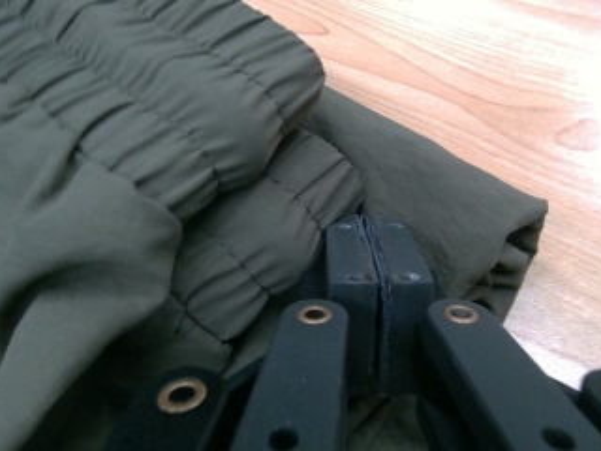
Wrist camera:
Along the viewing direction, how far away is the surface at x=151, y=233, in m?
0.09
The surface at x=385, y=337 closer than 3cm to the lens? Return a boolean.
false
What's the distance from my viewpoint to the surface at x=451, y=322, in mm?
68
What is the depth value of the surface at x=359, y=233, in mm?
95
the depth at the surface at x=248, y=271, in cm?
9
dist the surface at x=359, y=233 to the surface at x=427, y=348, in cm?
3
